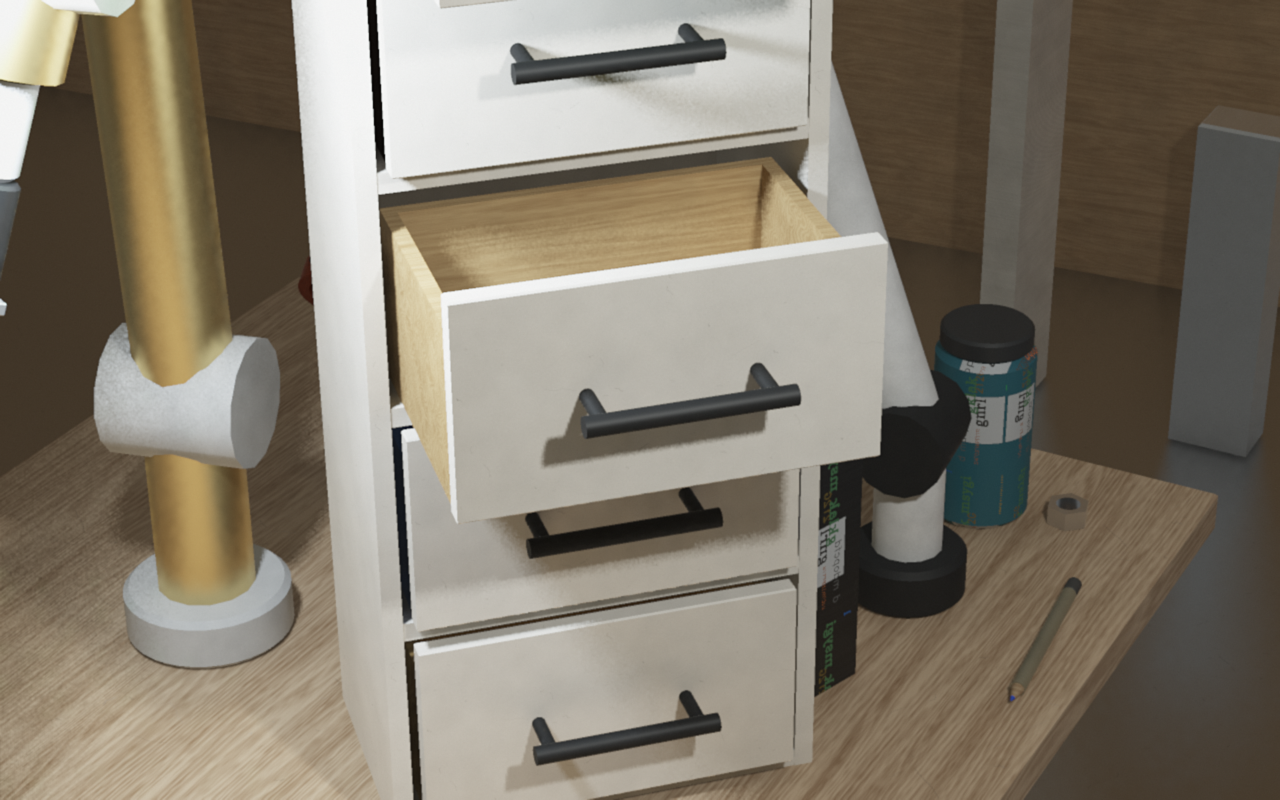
> How far is it from the jar at column 998, row 412 over to the pen at column 1044, row 638?
(1) 28 centimeters
(2) 47 centimeters
(3) 80 centimeters
(4) 17 centimeters
4
> If you stretched a string from the nut at column 1067, row 512 straight to the point at column 949, row 589, how long would it be?
(1) 6 centimeters
(2) 9 centimeters
(3) 14 centimeters
(4) 4 centimeters
3
> In this picture, how far from the camera is the nut at column 1067, row 512?
(1) 323 centimeters
(2) 185 centimeters
2
> Of the point at column 669, row 204 and the jar at column 998, row 412, which is a longer way from the camera?
(1) the jar at column 998, row 412
(2) the point at column 669, row 204
1
